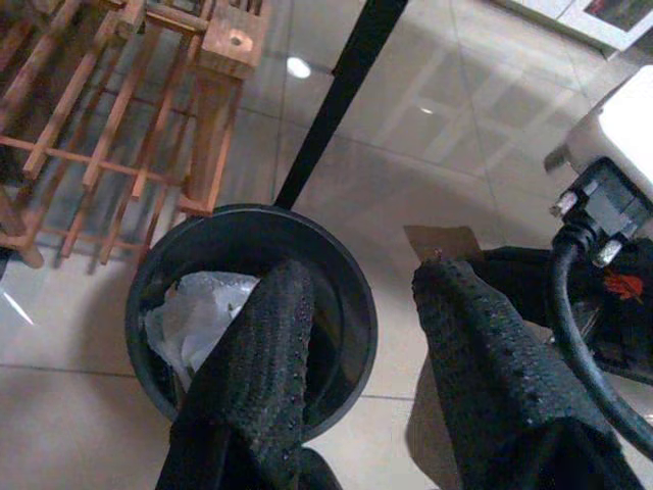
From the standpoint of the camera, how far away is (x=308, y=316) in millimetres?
87

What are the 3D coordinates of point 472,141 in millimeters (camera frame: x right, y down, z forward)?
(362, -263, 1056)

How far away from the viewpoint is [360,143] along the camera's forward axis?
2.988 feet

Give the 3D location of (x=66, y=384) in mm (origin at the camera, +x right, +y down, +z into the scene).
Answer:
(-343, 181, 533)

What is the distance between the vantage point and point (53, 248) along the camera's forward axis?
594 millimetres

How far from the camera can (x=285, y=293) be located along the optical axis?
0.081 meters

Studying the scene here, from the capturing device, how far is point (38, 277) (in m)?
0.573

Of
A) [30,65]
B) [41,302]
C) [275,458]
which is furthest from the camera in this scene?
[41,302]

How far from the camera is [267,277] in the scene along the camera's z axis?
8.9cm

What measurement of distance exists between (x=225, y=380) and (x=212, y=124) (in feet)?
1.012

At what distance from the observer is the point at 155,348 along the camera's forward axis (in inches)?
16.98

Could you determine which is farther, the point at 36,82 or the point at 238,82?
the point at 36,82

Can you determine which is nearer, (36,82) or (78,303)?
(36,82)

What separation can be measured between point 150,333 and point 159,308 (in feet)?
0.117

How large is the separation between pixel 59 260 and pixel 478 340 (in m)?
0.667

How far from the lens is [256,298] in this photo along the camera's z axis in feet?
0.261

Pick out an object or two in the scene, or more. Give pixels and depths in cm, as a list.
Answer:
- bin (246,213): 47.5 cm

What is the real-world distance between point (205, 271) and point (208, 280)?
35mm
